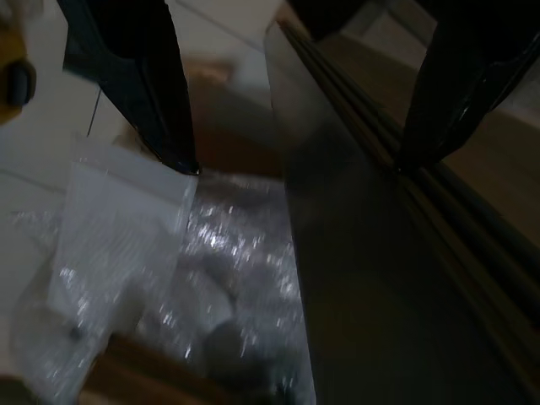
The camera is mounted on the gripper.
The estimated depth of point (121, 62) from the camera is 0.064 meters.
The depth of point (358, 95) is 0.146 meters.
The camera is separated from point (365, 122) by 0.125 meters.
